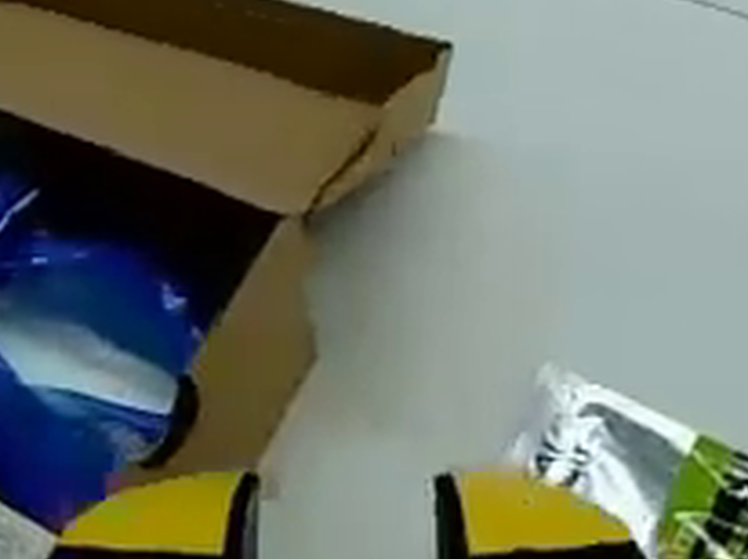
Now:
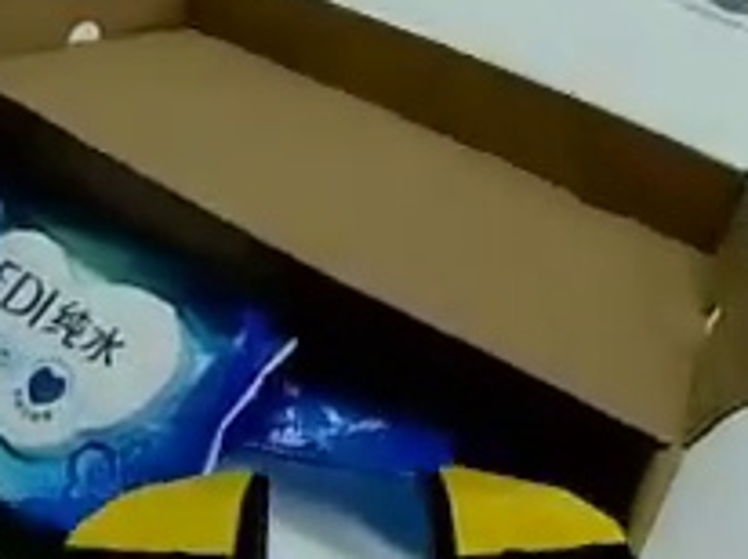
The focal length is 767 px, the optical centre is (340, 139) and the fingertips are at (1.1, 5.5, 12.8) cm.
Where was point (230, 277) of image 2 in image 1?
out of view
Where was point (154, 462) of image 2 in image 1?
out of view
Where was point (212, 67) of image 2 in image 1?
[15, 22]
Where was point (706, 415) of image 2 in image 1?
[332, 194]
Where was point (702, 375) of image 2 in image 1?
[342, 172]
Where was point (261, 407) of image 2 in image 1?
[10, 240]
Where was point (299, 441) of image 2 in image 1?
[38, 264]
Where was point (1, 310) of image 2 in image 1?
out of view
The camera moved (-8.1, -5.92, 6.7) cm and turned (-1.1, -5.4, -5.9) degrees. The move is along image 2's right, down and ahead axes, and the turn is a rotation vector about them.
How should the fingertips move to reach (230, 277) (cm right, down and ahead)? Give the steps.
Same point in image 1: out of view, so can't triangulate
Depth by eye ≈ 24.6 cm
Right of the camera = (x - centre x) × depth / focal length = (230 - 340) × 24.6 / 767 = -3.5 cm
Down from the camera = (y - centre y) × depth / focal length = (277 - 139) × 24.6 / 767 = 4.4 cm
From the fingertips = (right, down, depth) - fingertips = (-3.5, 4.4, 24.6) - (1.1, 5.5, 12.8) = (-4.6, -1.1, 11.8) cm
Would the fingertips close on that exact spot? no
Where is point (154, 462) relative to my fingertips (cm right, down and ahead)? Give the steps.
Same point in image 1: out of view, so can't triangulate
Depth by eye ≈ 21.6 cm
Right of the camera ≈ -5.7 cm
Down from the camera ≈ 10.0 cm
From the fingertips = (right, down, depth) - fingertips = (-5.7, 10.0, 21.6) - (1.1, 5.5, 12.8) = (-6.8, 4.5, 8.8) cm
Would the fingertips close on that exact spot? no
